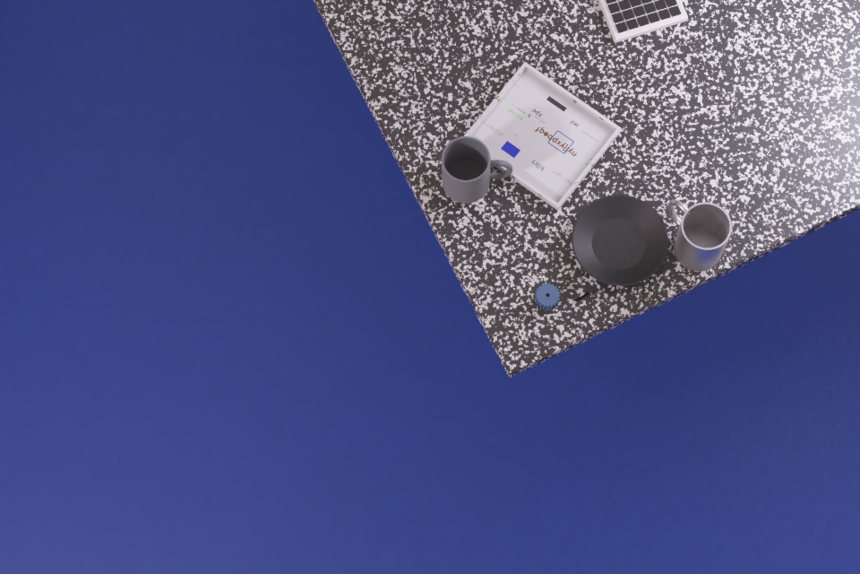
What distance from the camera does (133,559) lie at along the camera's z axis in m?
3.565

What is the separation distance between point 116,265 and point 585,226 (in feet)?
4.411

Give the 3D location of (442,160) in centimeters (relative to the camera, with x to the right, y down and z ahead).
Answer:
(2.1, -20.1, 274.4)

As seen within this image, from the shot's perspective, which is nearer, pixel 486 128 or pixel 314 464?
pixel 486 128

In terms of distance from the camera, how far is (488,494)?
3.591 metres

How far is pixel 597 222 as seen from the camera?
110.30 inches

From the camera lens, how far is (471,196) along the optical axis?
110.14 inches

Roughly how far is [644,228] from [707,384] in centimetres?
93.8

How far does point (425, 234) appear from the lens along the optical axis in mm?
3768

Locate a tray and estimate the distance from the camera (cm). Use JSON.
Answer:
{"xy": [544, 134], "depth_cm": 285.4}

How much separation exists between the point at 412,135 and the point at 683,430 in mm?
1093

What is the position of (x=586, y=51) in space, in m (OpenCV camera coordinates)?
(0.262, -0.394, 2.902)

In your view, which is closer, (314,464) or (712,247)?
(712,247)

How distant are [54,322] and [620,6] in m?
1.495

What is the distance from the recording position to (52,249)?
377.5cm

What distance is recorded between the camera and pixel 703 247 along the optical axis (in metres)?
2.788

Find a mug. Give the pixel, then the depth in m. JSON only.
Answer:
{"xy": [700, 234], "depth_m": 2.794}

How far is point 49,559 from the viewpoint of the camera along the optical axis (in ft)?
11.707
